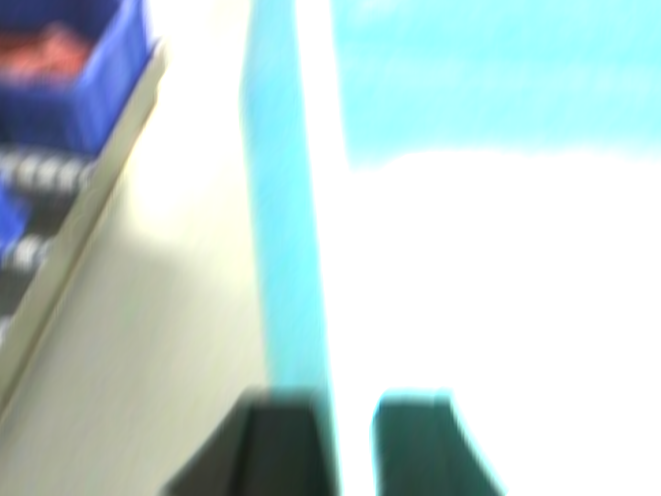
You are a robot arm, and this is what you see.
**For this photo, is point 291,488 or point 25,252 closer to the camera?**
point 291,488

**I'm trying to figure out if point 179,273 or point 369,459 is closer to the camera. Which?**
point 369,459

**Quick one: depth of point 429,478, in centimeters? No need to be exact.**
9

